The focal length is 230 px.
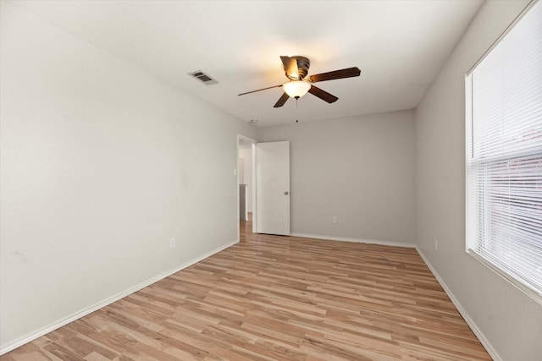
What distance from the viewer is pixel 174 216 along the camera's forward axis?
120 inches

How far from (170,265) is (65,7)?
2.73 meters

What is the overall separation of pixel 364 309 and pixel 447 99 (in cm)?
231

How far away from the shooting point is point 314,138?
16.0 feet

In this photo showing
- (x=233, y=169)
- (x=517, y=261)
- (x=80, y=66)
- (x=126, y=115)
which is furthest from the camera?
(x=233, y=169)

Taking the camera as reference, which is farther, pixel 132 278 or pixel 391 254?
pixel 391 254

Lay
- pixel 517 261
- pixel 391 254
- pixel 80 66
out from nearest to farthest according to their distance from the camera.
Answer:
pixel 517 261 → pixel 80 66 → pixel 391 254

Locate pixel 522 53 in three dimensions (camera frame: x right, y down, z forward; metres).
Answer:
(1.43, -0.72, 1.30)

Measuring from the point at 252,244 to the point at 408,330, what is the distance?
2.91 metres

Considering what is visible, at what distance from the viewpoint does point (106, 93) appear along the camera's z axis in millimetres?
2275

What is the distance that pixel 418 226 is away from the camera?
12.9ft

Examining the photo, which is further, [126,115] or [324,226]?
[324,226]

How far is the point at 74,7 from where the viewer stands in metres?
1.70

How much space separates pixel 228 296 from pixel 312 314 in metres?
0.88

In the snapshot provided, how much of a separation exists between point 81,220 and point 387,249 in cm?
430

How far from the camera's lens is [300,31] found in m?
1.96

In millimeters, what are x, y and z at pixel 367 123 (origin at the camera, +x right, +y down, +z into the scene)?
(1882, -1118, 4453)

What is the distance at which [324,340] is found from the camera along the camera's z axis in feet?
5.63

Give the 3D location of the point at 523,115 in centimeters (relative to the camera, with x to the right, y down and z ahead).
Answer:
(144, -37, 130)

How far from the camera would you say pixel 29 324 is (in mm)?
1746

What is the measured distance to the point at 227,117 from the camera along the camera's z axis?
13.9ft

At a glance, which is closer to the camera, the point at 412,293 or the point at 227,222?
the point at 412,293

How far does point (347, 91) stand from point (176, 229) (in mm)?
3080
